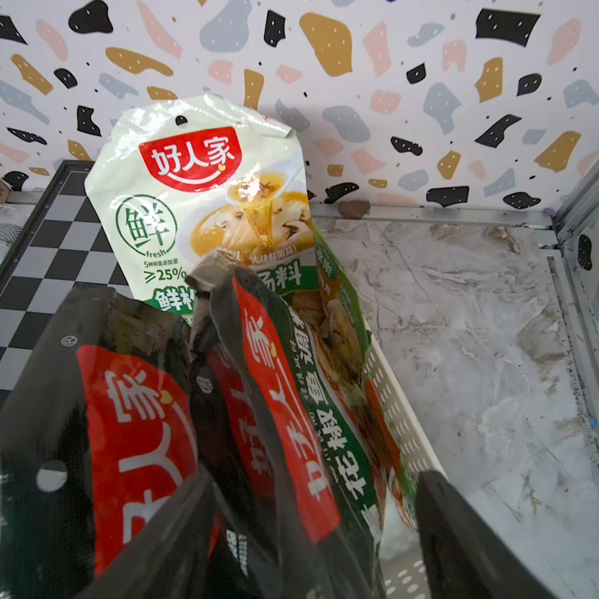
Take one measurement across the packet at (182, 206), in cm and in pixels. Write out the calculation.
True span ≈ 17.5 cm
Opposite edges: (102, 223), (305, 181)
Span in the image = √((305 - 102)² + (223 - 181)²) = 207 px
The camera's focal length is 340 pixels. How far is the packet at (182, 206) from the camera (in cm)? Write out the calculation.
Distance from the camera = focal length × true span / span in the image = 340 × 17.5 / 207 = 28.7 cm
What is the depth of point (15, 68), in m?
0.375
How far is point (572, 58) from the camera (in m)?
0.318
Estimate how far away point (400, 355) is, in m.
0.375
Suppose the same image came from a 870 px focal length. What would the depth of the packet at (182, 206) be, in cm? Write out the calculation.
Distance from the camera = focal length × true span / span in the image = 870 × 17.5 / 207 = 73.6 cm
